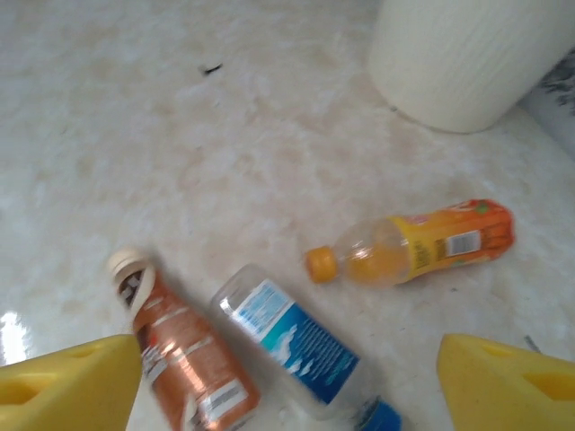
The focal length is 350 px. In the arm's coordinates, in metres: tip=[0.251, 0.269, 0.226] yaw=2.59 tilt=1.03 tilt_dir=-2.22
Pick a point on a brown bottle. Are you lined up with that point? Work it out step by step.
Brown bottle: at (184, 360)
Where the gripper would land if lowered straight down: (247, 407)
Offset right in the image ≈ -0.042 m
Offset up in the image ≈ 0.027 m
Image right, in the arm's axes = (cos(yaw), sin(yaw)) = (cos(2.59), sin(2.59)) = (-0.852, 0.524)
Image up, in the arm's axes = (-sin(yaw), cos(yaw)) = (-0.524, -0.852)
Move = offset right × image right + offset up × image up = -0.042 × (-0.852, 0.524) + 0.027 × (-0.524, -0.852) = (0.022, -0.045) m
Target = tip + move = (0.251, 0.269) + (0.022, -0.045) = (0.273, 0.224) m
Length of the move = √(0.022² + (-0.045)²) = 0.050 m
Lined up (within 0.02 m)? 0.050 ≥ 0.02, so no
